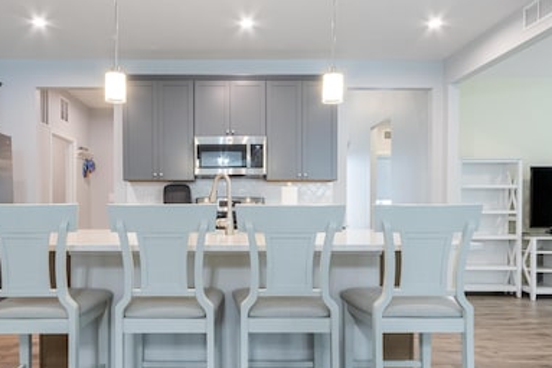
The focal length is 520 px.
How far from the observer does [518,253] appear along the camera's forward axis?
237 inches

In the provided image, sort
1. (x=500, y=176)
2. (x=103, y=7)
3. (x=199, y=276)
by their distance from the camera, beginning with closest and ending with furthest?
(x=199, y=276), (x=103, y=7), (x=500, y=176)

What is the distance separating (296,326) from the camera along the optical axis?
2.07 meters

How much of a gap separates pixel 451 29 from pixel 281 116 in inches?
68.1

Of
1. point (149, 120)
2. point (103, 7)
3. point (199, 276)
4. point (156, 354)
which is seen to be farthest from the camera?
point (149, 120)

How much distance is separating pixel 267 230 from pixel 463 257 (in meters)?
0.79

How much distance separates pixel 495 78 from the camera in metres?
6.42

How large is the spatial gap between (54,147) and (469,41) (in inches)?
183

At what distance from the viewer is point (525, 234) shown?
239 inches

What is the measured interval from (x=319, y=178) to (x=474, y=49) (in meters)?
1.84

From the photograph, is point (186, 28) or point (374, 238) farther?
point (186, 28)

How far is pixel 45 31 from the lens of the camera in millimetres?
4450

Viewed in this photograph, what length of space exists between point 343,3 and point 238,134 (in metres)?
1.80

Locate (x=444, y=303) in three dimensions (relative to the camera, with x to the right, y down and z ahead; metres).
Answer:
(0.69, 0.49, 2.13)

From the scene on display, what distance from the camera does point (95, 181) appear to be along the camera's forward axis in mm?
7836

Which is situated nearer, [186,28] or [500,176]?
[186,28]

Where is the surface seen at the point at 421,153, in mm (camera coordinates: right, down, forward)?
(1650, -331, 6072)

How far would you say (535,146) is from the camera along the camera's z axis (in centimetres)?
647

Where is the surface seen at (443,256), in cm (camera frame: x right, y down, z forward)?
(66, 29, 209)

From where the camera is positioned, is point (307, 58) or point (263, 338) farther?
point (307, 58)

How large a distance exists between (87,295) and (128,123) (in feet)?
10.7

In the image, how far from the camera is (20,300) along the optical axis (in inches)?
81.8

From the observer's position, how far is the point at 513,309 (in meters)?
5.28
